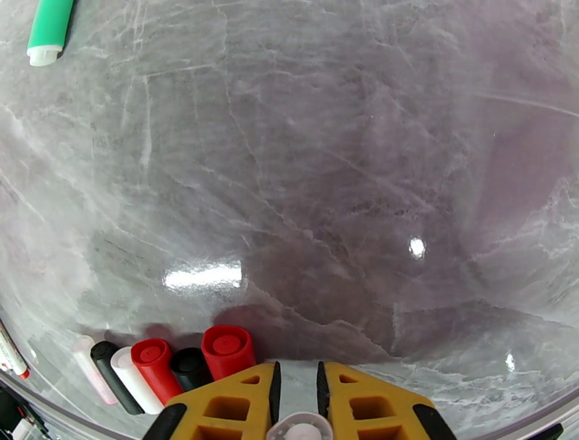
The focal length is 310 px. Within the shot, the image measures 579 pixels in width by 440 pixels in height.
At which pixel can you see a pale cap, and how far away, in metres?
[300,430], 0.057 metres

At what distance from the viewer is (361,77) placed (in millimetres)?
68

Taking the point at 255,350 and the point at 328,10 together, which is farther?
the point at 255,350

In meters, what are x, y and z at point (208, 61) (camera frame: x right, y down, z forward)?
(-0.023, -0.042, 0.069)

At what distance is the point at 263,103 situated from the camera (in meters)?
0.072

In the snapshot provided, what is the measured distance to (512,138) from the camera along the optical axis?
0.067 meters

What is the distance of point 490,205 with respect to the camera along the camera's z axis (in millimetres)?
75

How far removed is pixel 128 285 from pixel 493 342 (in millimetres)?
138

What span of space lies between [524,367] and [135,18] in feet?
0.657

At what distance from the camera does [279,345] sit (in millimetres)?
98

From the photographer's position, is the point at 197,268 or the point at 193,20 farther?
the point at 197,268

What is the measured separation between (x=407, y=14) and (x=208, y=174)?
0.069 m

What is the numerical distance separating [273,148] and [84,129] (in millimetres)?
66

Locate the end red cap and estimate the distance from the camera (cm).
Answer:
(228, 351), 8.7 cm

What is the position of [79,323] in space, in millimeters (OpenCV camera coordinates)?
(-105, 49, 111)

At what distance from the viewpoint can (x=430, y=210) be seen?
77 millimetres

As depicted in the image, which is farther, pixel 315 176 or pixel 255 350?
pixel 255 350

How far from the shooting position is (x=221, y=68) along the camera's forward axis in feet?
0.228

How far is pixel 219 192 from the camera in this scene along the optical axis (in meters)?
0.081
